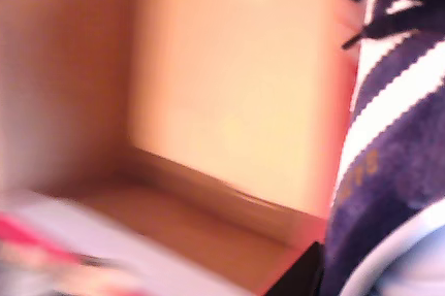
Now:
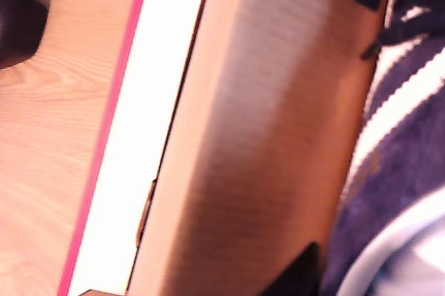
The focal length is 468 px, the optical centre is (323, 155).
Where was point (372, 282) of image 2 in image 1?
moved
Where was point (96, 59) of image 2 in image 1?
out of view
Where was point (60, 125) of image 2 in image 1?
out of view
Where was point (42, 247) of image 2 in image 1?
out of view
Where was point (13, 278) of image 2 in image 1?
out of view
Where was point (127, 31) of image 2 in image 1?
out of view
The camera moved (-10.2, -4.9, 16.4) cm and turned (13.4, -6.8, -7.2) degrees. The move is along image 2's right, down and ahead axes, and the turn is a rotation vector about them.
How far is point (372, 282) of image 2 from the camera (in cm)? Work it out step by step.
Same point in image 1: it moved, so can't triangulate
Depth ~ 8.5 cm
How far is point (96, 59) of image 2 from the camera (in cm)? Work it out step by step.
Same point in image 1: out of view, so can't triangulate
Depth ~ 41.2 cm
